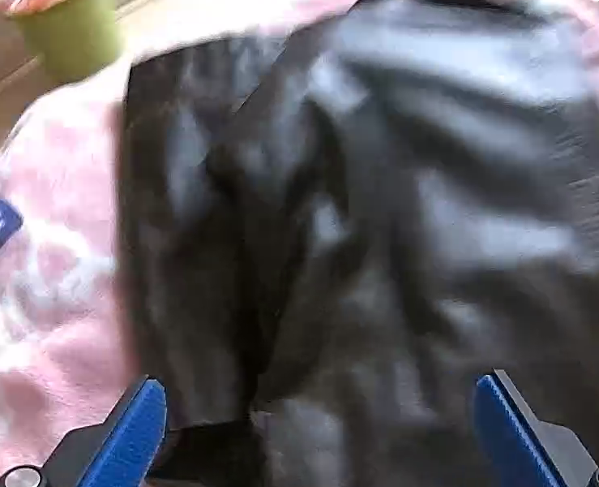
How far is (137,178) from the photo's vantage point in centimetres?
33.0

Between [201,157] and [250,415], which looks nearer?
[250,415]

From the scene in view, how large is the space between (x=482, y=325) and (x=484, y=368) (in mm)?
25

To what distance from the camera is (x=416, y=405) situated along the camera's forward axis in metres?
0.240

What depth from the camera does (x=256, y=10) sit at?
16.54 inches

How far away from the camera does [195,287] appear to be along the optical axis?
29.3 centimetres

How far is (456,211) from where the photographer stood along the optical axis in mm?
288

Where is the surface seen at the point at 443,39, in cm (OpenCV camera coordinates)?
(10.7, -15.3, 34.1)

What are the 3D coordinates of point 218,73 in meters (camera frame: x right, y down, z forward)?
(-0.061, -0.127, 0.355)

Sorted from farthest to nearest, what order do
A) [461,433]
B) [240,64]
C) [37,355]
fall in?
1. [240,64]
2. [37,355]
3. [461,433]

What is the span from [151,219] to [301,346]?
13.3 centimetres

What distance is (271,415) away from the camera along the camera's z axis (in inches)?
9.38

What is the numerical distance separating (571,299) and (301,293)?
16.1 cm

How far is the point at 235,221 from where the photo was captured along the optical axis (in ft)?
0.979

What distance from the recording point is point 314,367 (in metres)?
0.253

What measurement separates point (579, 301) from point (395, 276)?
4.56 inches

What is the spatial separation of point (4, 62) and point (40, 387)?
3.440 ft

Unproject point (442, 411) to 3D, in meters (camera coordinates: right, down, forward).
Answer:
(0.073, 0.086, 0.238)

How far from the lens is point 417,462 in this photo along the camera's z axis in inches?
8.92

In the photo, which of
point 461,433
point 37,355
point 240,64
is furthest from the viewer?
point 240,64

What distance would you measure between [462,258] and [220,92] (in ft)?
0.669

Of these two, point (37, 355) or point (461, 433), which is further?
point (37, 355)
